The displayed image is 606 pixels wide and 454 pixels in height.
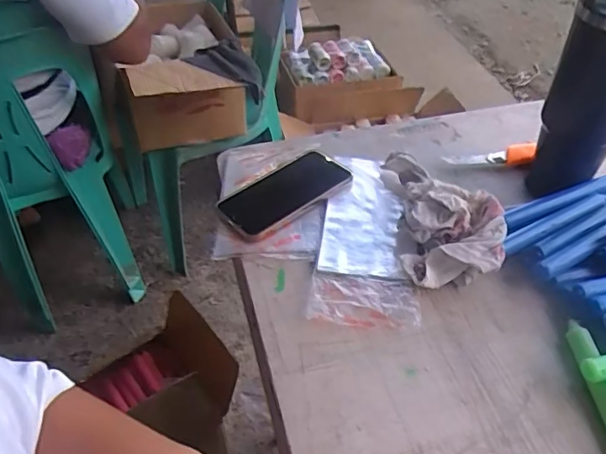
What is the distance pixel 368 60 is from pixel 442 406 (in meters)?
1.42

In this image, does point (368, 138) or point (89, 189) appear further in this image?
point (89, 189)

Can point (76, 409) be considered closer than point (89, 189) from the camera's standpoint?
Yes

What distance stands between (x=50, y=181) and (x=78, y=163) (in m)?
0.07

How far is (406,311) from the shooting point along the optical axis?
48.5 centimetres

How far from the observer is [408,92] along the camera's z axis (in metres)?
1.62

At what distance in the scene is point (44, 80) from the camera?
0.98m

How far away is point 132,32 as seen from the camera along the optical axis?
0.94m

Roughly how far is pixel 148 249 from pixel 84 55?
701mm

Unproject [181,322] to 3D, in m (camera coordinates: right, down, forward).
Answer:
(-0.254, 0.200, 1.083)

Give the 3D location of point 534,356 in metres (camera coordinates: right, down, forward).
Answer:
(0.207, 0.116, 0.459)

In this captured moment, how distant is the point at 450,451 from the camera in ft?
1.30

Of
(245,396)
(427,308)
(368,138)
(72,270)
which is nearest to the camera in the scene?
(427,308)

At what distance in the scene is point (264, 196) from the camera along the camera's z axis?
0.62m

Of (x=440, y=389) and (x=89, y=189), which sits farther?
(x=89, y=189)

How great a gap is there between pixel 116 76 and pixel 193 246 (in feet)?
2.06

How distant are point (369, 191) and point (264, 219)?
134 mm

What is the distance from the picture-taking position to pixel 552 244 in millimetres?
522

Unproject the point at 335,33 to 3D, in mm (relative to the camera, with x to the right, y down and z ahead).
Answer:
(126, -739, 2017)

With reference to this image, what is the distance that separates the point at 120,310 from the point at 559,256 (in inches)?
46.37

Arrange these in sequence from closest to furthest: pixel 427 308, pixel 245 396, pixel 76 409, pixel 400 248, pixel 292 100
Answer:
pixel 76 409, pixel 427 308, pixel 400 248, pixel 245 396, pixel 292 100

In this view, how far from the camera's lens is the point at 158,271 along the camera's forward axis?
1.50 metres

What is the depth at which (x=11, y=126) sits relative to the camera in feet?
3.26
